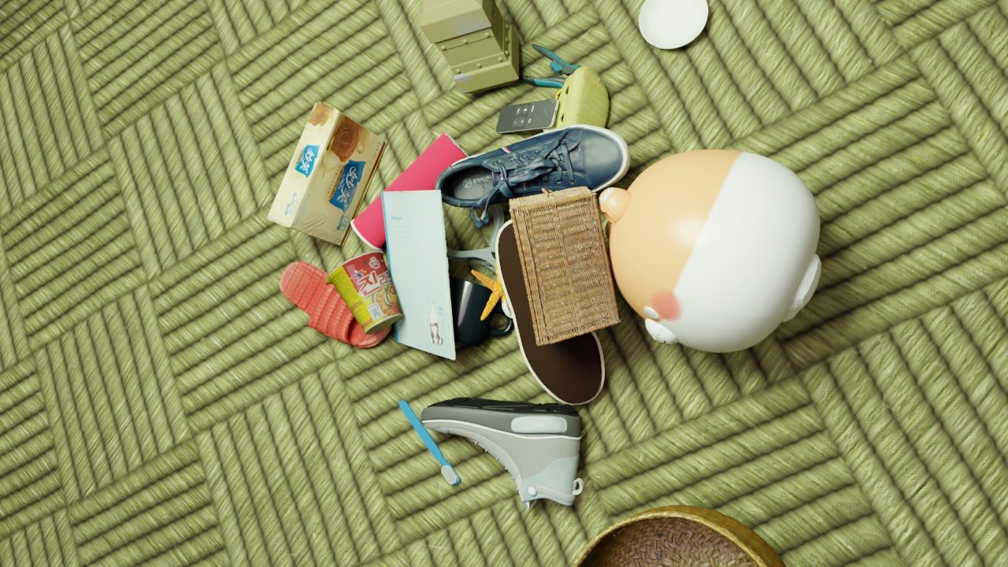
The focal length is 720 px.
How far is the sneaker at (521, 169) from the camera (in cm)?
104.0
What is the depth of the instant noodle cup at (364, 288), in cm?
117.0
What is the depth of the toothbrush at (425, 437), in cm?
117.2
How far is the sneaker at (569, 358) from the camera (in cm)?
109.9
